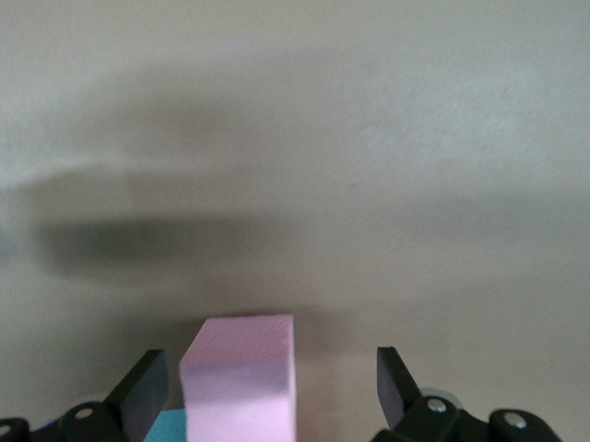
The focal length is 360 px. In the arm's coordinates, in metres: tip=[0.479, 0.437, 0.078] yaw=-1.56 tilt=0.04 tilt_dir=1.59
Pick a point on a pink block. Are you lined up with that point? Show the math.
Pink block: at (238, 363)
Going straight down, the gripper lands at: (285, 295)
Gap right in the image ≈ -0.020 m
Gap up in the image ≈ -0.016 m
Image right, in the arm's axes = (cos(yaw), sin(yaw)) = (cos(-1.56), sin(-1.56)) = (0.011, -1.000)
Image up, in the arm's axes = (-sin(yaw), cos(yaw)) = (1.000, 0.011)
Move = gap right × image right + gap up × image up = -0.020 × (0.011, -1.000) + (-0.016) × (1.000, 0.011) = (-0.016, 0.020) m
Target = tip + move = (0.479, 0.437) + (-0.016, 0.020) = (0.463, 0.457) m
Distance to move = √((-0.016)² + 0.020²) = 0.026 m
Lined up (within 0.02 m)? 0.026 ≥ 0.02, so no
